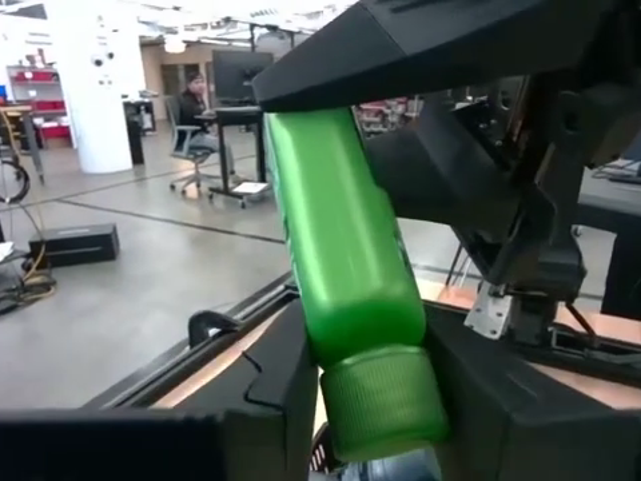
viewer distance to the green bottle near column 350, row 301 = 0.082 m
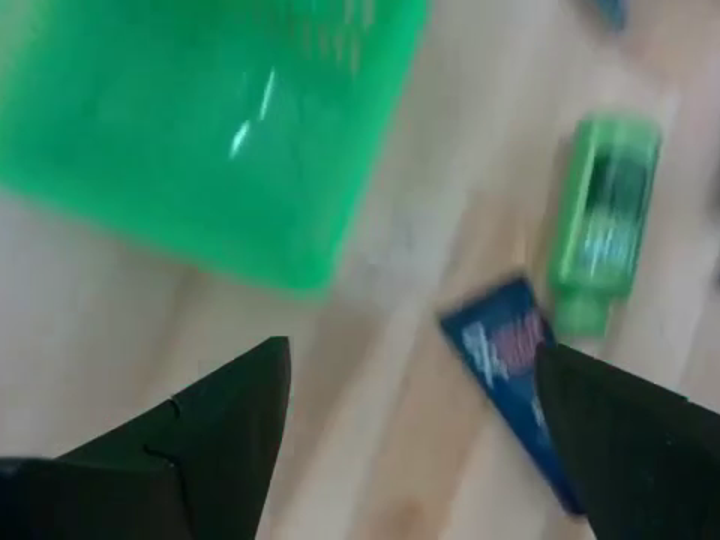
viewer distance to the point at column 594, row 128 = 0.204 m
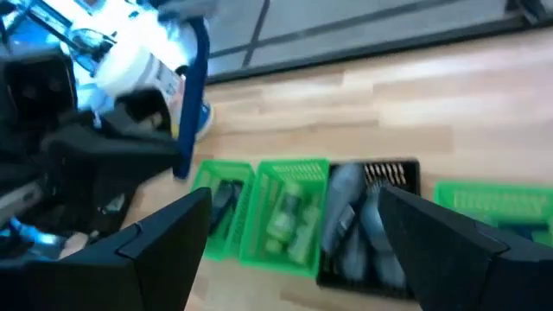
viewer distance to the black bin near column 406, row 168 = 0.338 m
